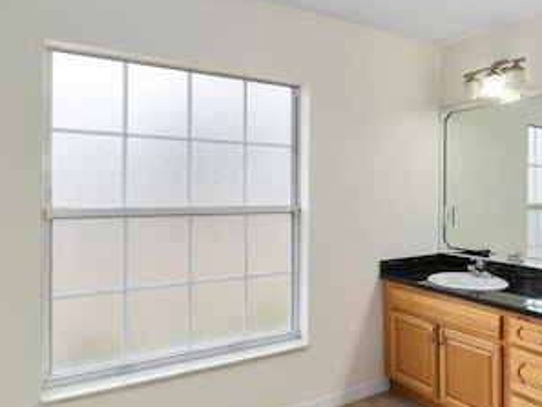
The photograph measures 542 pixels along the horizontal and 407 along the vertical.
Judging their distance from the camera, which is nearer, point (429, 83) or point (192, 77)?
point (192, 77)

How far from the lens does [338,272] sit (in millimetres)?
2803

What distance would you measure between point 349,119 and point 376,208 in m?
0.61

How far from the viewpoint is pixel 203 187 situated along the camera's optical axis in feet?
8.50

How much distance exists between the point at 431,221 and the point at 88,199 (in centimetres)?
211

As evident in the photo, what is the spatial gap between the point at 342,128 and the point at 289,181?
0.46 metres

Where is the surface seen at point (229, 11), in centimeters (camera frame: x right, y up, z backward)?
(-19, 102, -249)

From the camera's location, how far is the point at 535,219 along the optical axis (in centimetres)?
252

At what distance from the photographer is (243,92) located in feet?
8.70

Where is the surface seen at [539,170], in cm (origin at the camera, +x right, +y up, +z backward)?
(165, 20, -249)

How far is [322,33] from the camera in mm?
2709

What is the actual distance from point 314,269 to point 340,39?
1.42 m

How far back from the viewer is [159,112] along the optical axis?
2.49 meters

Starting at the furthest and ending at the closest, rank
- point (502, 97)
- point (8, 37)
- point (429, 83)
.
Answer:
1. point (429, 83)
2. point (502, 97)
3. point (8, 37)

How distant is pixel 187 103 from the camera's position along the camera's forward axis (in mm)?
2534

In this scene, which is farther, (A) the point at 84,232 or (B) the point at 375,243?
(B) the point at 375,243

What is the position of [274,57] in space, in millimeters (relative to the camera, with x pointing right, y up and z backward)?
(52, 826, -2606)

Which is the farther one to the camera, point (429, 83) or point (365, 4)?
point (429, 83)

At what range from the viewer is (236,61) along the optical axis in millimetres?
2522

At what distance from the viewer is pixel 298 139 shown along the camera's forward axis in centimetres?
276

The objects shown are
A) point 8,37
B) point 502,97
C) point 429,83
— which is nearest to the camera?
point 8,37

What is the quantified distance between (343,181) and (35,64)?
5.28 feet

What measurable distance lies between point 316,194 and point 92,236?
3.80 ft
